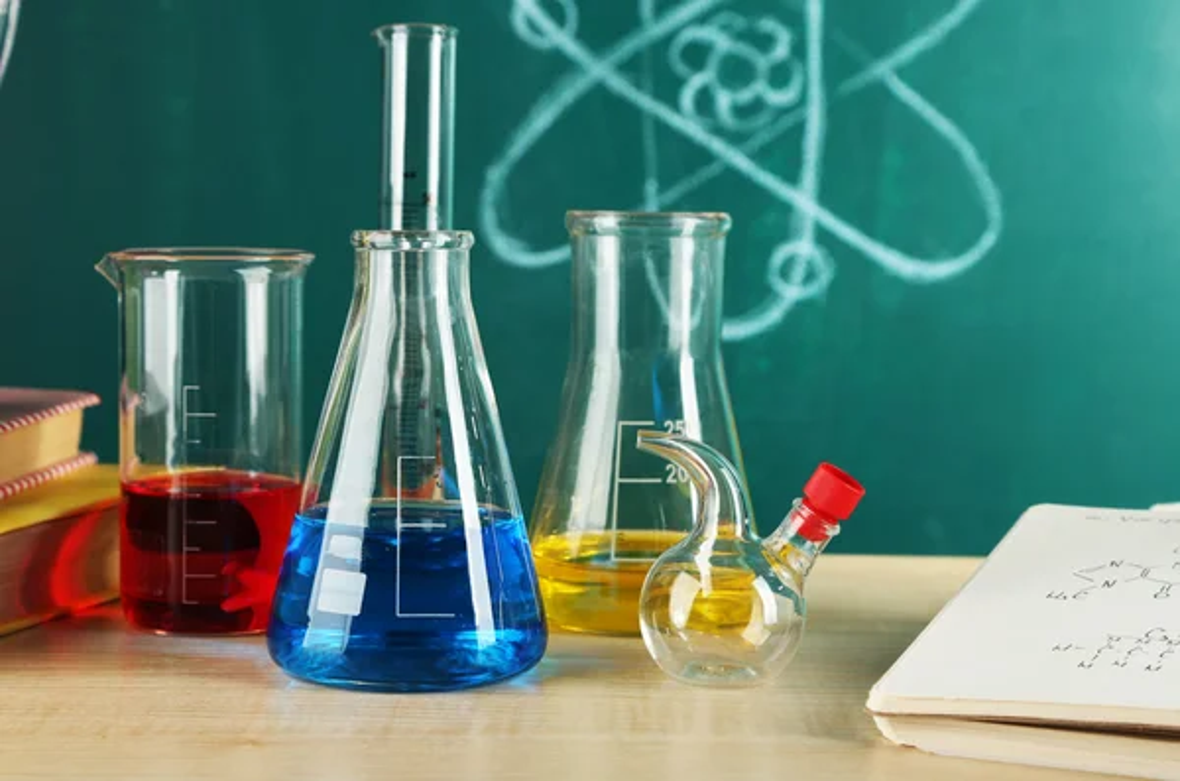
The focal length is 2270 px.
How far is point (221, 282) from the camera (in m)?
0.775
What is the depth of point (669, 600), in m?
0.701
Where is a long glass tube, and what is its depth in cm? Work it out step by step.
Position in the image: (417, 126)
Edge pixels: (415, 229), (417, 24)
Size in the image = √((417 - 415)² + (229 - 24)²) = 205 px
Actual size ≈ 7.9 cm
Distance from the camera = focal length · actual size / size in the image = 2270 · 7.9 / 205 = 87.5 cm
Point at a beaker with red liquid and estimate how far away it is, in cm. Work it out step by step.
Position in the image: (209, 433)
Edge pixels: (201, 630), (213, 248)
Size in the image = √((213 - 201)² + (630 - 248)²) = 382 px
Actual size ≈ 13.1 cm
Distance from the camera = focal length · actual size / size in the image = 2270 · 13.1 / 382 = 77.8 cm
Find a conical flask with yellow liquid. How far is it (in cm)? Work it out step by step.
Position in the image: (626, 398)
Edge pixels: (587, 630), (669, 213)
Size in the image = √((669 - 587)² + (630 - 213)²) = 425 px
Actual size ≈ 14.5 cm
Distance from the camera = focal length · actual size / size in the image = 2270 · 14.5 / 425 = 77.4 cm
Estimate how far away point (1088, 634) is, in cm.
67.4
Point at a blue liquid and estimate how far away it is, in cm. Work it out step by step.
Position in the image: (413, 604)
Edge pixels: (272, 616), (537, 595)
Size in the image = √((537 - 272)² + (616 - 595)²) = 266 px
Actual size ≈ 8.1 cm
Distance from the camera = focal length · actual size / size in the image = 2270 · 8.1 / 266 = 69.1 cm
